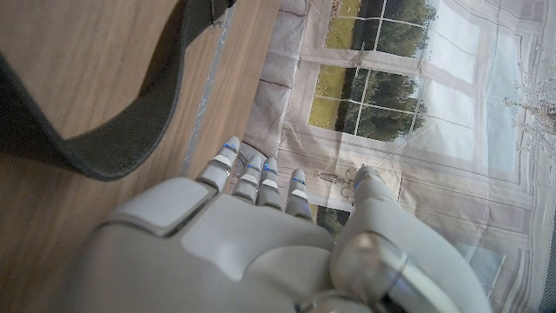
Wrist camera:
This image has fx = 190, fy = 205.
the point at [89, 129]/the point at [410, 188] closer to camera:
The point at [89, 129].
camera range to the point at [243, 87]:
0.387 metres.
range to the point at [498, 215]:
0.477 metres.
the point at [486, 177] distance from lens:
0.481 metres.
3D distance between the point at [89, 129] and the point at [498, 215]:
0.754 metres.
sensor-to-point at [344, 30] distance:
0.498 metres.
